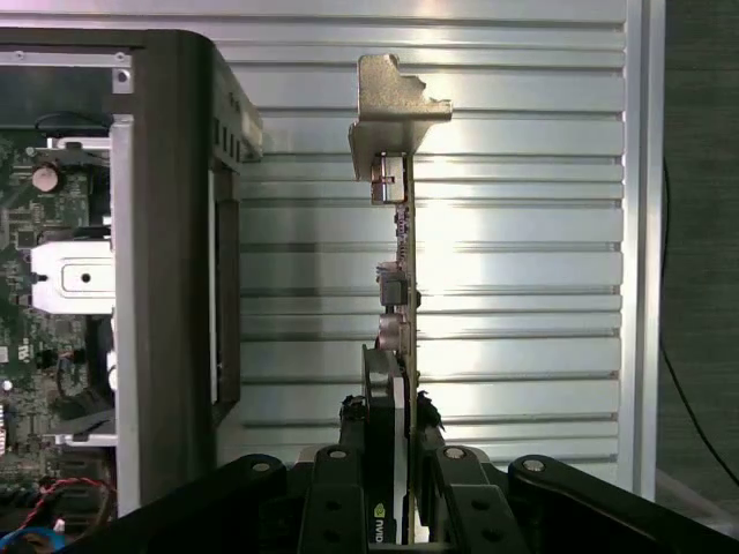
- the slatted table at (520, 289) camera range (mm): 418
- sensor-to-pixel (583, 362) distance (mm): 423
- measured distance the slatted table at (520, 289) to pixel (269, 105) (mm): 279
- nearer of pixel (178, 45) and pixel (479, 356): pixel (178, 45)
